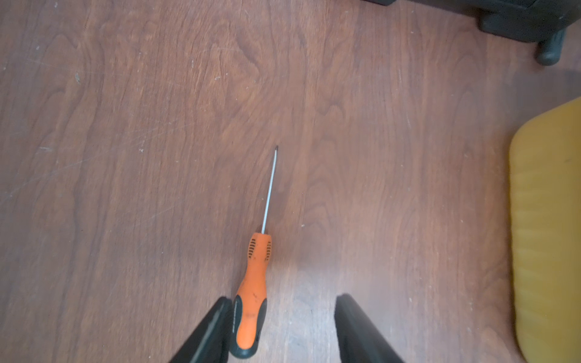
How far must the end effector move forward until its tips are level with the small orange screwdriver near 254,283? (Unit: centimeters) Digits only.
4.4
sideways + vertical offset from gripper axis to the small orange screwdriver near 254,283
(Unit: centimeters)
left: 2.4 / down: 4.2
